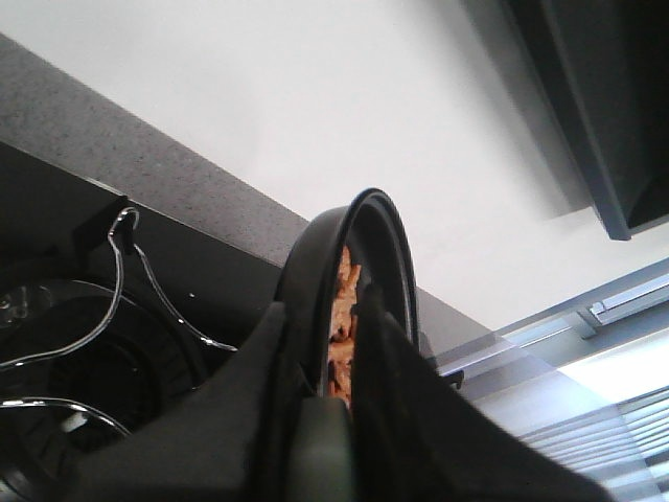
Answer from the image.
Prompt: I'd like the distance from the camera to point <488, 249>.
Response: 85.3 centimetres

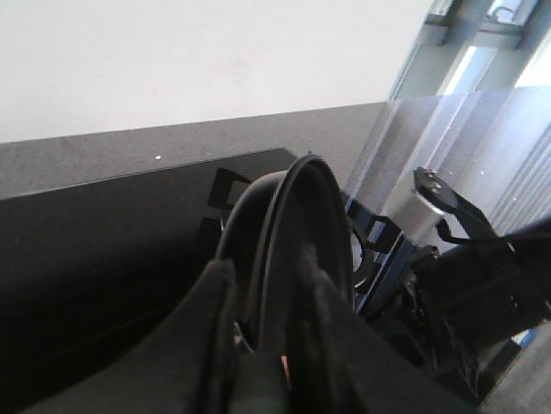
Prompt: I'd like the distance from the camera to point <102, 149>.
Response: 61.4 centimetres

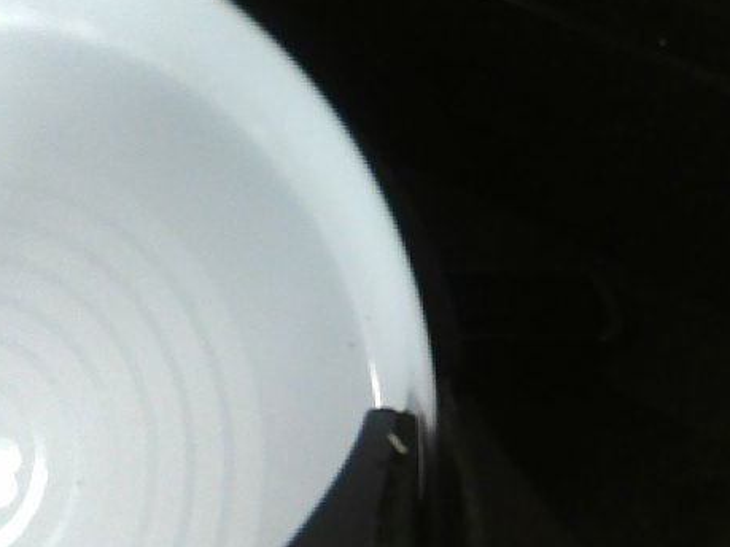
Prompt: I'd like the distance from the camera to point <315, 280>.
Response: 14.2 centimetres

